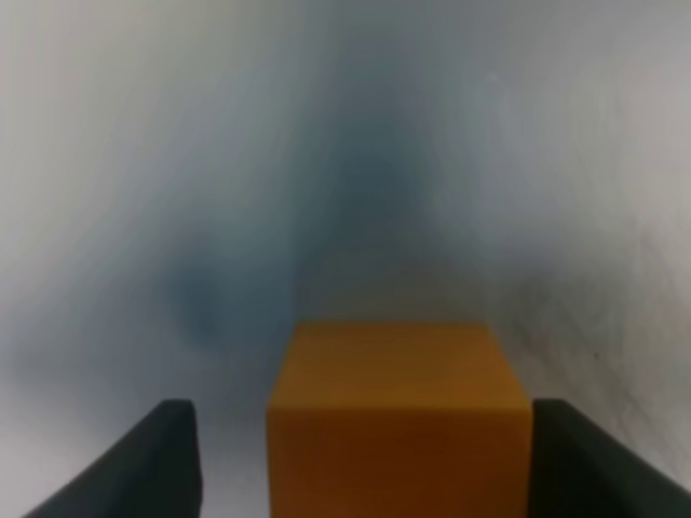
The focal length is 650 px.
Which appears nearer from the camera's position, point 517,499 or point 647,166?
point 517,499

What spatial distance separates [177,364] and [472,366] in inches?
2.78

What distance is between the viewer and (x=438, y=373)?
0.376 feet

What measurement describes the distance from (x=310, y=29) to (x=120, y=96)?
1.63 inches

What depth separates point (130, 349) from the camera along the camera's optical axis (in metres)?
0.152

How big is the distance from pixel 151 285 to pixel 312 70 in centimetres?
5.9

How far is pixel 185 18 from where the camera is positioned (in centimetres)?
13.0

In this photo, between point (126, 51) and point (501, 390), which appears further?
point (126, 51)

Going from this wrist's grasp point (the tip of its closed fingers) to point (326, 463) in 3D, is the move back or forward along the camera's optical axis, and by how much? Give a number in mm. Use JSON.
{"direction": "back", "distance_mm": 21}

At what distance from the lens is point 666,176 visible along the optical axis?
133 millimetres

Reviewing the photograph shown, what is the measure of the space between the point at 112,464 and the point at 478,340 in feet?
0.239

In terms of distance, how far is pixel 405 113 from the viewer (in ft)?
0.433

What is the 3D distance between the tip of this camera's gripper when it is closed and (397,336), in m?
0.020

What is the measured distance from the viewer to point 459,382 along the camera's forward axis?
0.111 m

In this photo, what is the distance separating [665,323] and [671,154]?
0.119 feet

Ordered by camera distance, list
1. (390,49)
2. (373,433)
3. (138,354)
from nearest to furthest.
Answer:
(373,433)
(390,49)
(138,354)

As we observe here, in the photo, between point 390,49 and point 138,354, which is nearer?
point 390,49

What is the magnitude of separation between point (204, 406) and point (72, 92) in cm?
7.5

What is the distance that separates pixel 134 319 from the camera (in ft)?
0.492

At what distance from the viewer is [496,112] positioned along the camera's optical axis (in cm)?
13.1

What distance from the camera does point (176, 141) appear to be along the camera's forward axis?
0.450 ft

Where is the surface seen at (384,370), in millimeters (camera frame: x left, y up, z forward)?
(-6, -19, 116)

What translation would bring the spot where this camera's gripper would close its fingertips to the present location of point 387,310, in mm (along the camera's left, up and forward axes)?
(-5, 20, 20)

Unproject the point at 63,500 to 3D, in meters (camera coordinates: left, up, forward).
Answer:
(0.038, -0.031, 0.087)

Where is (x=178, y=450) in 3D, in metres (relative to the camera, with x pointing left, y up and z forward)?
(0.033, -0.036, 0.125)

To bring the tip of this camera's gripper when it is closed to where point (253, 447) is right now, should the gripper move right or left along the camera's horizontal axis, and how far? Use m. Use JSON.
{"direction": "left", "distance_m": 0.027}

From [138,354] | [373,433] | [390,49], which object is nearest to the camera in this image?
[373,433]
